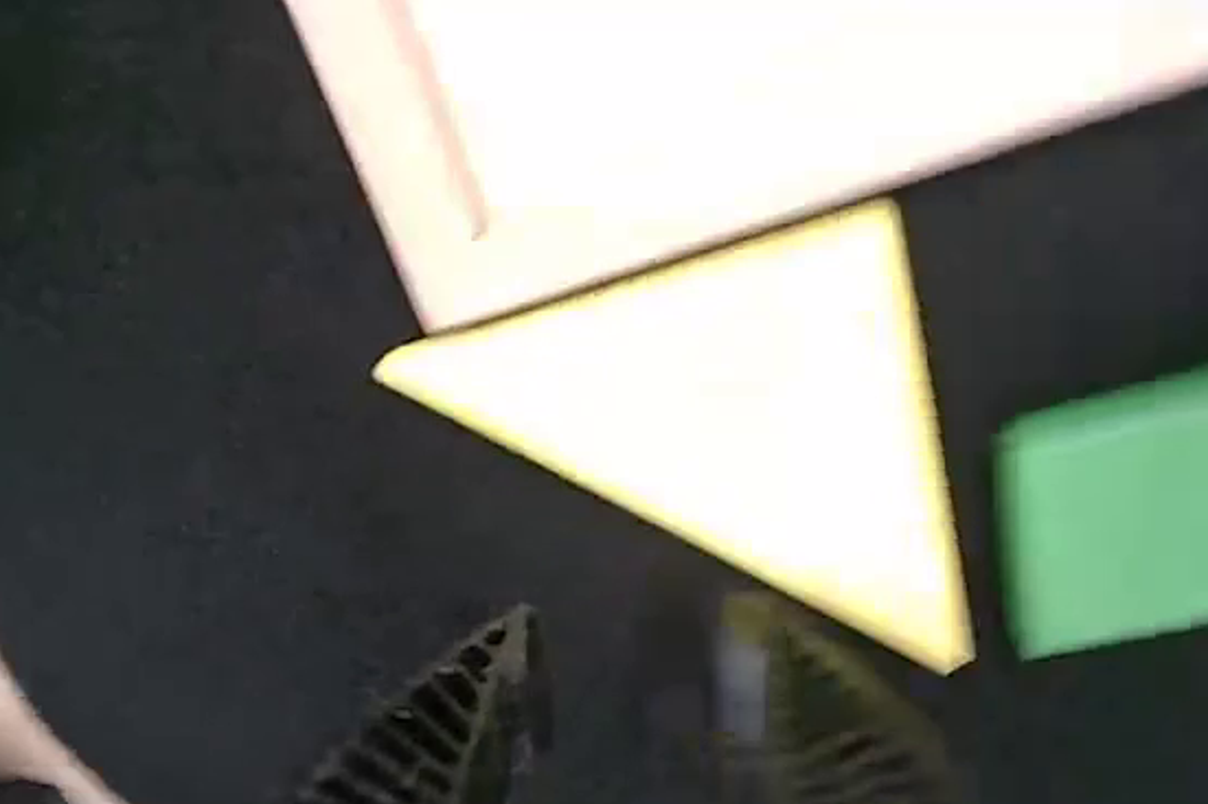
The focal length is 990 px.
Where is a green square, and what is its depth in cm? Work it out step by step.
Pixel: (1156, 533)
Edges: (1136, 384), (1189, 626)
Size in the image = √((1189 − 1136)² + (626 − 384)²) = 248 px
Actual size ≈ 3.8 cm
Distance from the camera = focal length × actual size ÷ size in the image = 990 × 3.8 ÷ 248 = 15.2 cm
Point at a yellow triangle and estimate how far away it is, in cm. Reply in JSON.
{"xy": [739, 445], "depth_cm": 14.8}
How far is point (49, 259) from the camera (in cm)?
13.7
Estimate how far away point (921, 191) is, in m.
0.131
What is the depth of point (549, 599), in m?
0.162
